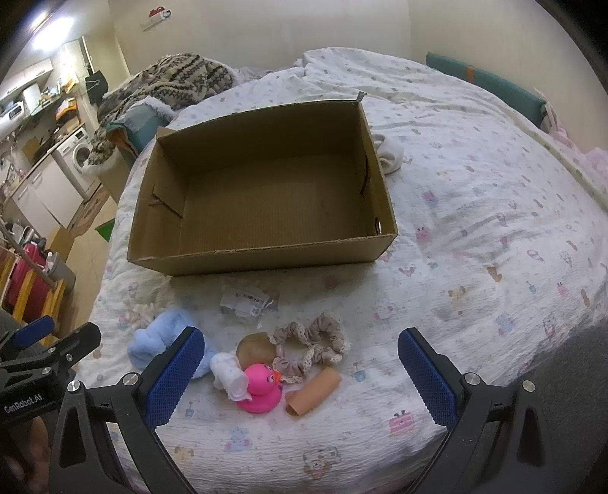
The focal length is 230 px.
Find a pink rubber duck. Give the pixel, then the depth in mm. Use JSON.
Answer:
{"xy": [262, 388], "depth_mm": 173}

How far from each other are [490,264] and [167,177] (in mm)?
465

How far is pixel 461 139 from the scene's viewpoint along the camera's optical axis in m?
0.423

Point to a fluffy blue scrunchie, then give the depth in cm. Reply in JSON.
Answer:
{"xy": [151, 338], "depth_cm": 18.6}

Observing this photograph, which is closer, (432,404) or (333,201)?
(432,404)

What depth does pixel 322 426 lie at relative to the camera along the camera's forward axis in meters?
0.158

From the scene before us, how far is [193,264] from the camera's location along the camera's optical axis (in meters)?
0.237

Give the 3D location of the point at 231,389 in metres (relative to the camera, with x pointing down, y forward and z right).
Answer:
(0.101, 0.162, -0.056)

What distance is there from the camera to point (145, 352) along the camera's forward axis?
17.8 centimetres

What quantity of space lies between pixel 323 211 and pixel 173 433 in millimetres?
327

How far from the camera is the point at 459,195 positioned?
30.6cm

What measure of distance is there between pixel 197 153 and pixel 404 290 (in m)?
0.338

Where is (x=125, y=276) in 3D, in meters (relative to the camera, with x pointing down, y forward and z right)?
(0.021, 0.299, -0.286)

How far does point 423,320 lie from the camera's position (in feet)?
0.683

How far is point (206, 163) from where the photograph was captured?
325 mm

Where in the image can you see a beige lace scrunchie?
(315,345)

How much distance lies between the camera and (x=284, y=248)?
20.3 cm

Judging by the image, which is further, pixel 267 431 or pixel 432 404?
pixel 267 431

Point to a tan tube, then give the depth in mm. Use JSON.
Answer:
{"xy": [315, 391], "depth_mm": 181}

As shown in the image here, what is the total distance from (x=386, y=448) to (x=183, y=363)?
0.163 metres

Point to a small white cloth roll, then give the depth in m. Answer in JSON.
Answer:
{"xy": [230, 374], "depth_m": 0.169}

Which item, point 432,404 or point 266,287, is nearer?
point 432,404
